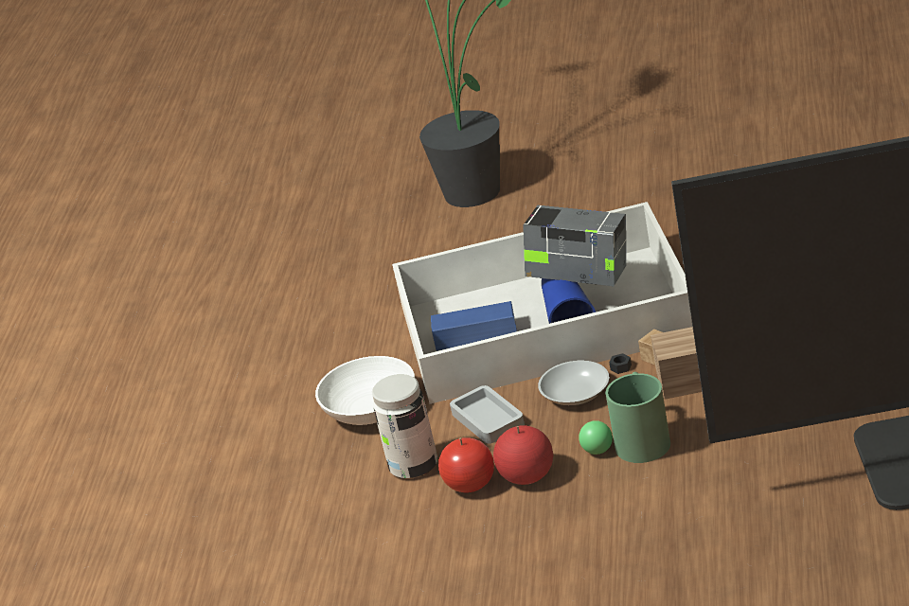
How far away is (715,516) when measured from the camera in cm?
254.6

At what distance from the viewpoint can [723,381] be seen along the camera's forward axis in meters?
2.477

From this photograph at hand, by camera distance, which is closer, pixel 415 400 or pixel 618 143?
pixel 415 400

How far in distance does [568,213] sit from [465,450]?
1.493ft

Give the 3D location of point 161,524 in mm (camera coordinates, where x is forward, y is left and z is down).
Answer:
(2737, 380, 287)

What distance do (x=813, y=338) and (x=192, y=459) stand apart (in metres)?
0.883

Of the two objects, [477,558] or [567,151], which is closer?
[477,558]

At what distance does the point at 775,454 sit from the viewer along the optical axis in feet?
8.612

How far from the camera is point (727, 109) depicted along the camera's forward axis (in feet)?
11.168

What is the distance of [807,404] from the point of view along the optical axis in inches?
98.49

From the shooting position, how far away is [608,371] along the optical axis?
2.843 m

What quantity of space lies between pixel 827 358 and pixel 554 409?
451mm

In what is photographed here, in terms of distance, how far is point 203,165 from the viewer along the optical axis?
3575 mm

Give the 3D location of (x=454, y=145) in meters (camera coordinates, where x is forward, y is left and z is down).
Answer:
(3.225, -0.001, -0.241)

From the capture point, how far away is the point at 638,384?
2678 millimetres

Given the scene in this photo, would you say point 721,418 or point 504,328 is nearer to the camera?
point 721,418

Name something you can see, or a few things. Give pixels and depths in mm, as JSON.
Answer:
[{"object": "mug", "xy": [638, 418], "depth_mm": 2623}, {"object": "ball", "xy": [596, 437], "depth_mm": 2666}]

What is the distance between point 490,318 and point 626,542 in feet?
1.660
